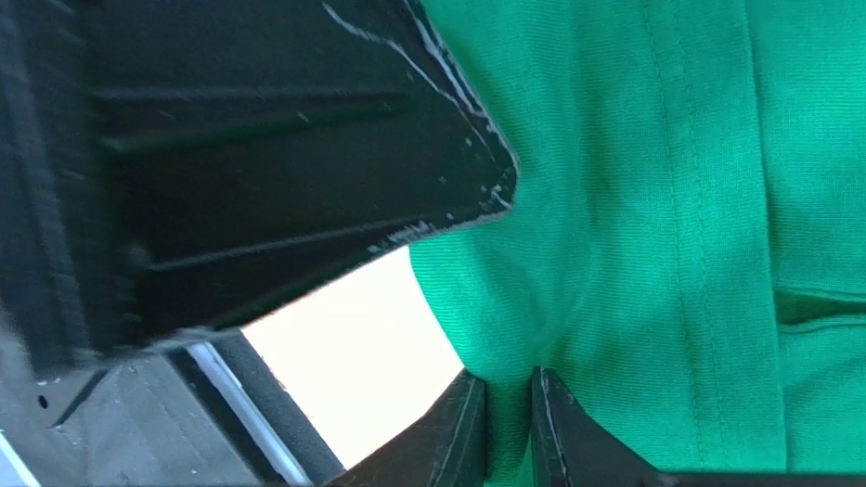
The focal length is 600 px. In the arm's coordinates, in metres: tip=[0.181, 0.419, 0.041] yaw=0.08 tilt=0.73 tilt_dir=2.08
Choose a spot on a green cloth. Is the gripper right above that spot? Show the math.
Green cloth: pixel (794, 260)
Spot straight below the gripper: (506, 379)
Offset right in the image ≈ 0.065 m
Offset up in the image ≈ 0.030 m
Image right, in the arm's axes = (cos(yaw), sin(yaw)) = (cos(0.08), sin(0.08)) = (0.997, 0.080)
Image up, in the arm's axes = (-sin(yaw), cos(yaw)) = (-0.080, 0.997)
Move = offset right · image right + offset up · image up = 0.065 · (0.997, 0.080) + 0.030 · (-0.080, 0.997) = (0.062, 0.035) m
New position = tip + move = (0.181, 0.419) + (0.062, 0.035) = (0.243, 0.454) m
Length of the move = √(0.062² + 0.035²) = 0.071 m
Lined up (within 0.02 m)? 0.071 ≥ 0.02, so no
